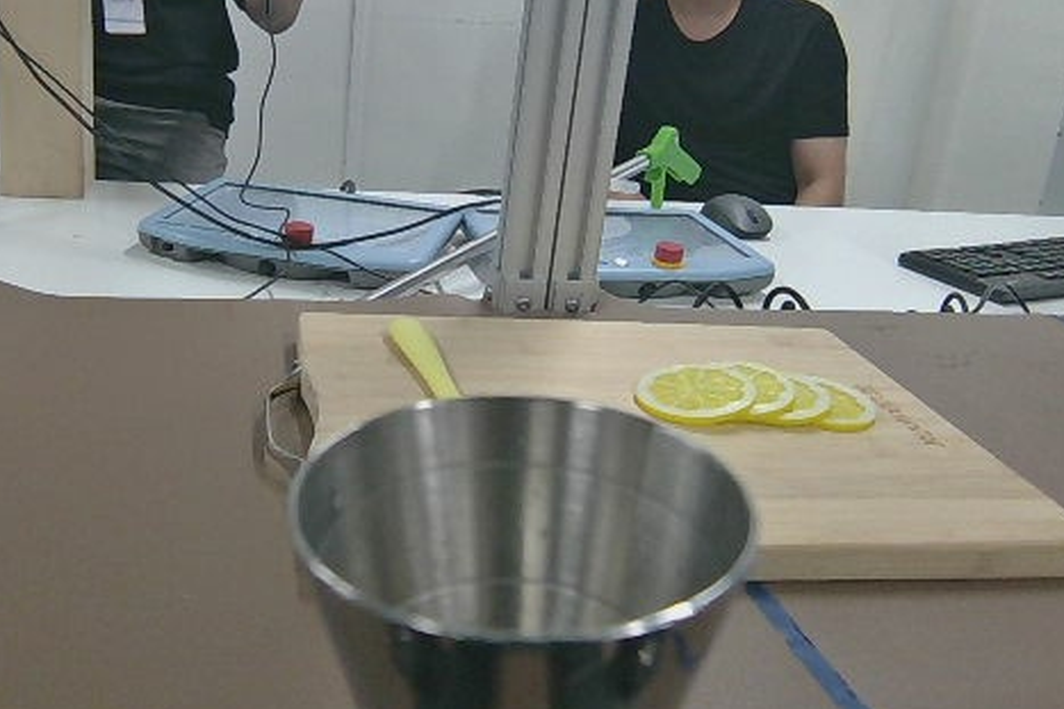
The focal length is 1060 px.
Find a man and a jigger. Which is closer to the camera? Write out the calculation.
Man: at (741, 67), depth ≈ 175.5 cm
Jigger: at (527, 564), depth ≈ 14.0 cm
Comparison: 14.0 < 175.5
Closer: jigger
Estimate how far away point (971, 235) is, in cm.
139.5
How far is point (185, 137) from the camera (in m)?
1.539
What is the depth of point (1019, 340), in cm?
72.3
